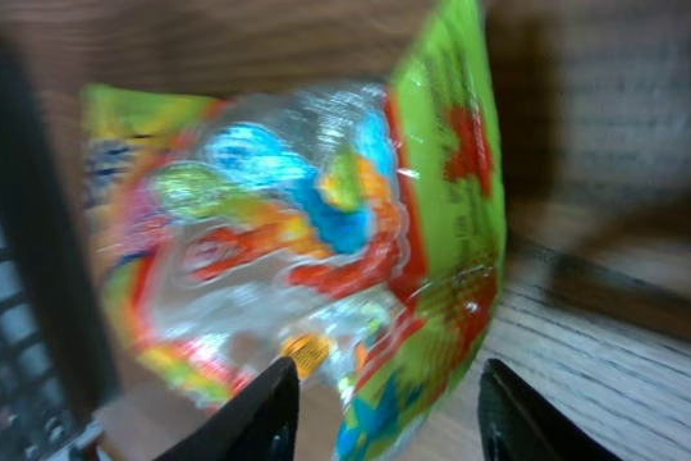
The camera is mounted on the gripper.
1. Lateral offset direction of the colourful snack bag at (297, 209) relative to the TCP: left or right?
left
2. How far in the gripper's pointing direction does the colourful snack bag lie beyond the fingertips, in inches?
approximately 0.9 inches
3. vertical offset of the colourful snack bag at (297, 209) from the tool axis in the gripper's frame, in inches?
up by 1.3 inches
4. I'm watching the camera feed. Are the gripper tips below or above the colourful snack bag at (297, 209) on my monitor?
below
